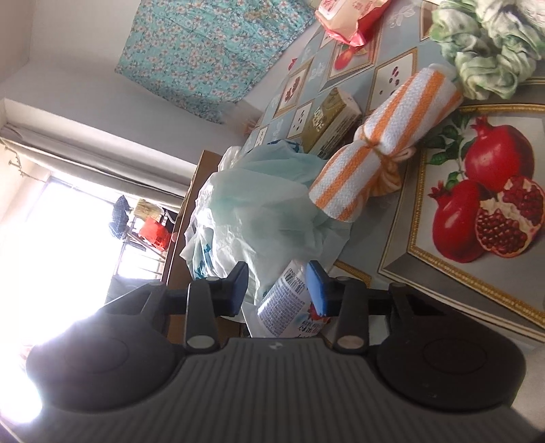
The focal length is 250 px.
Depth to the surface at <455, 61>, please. About 0.12 m from the camera.
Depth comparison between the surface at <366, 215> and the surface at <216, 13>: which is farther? The surface at <216, 13> is deeper.
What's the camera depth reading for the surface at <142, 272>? Somewhere near 2.52 m.
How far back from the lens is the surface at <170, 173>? About 1.82 m.
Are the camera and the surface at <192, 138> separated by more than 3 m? no
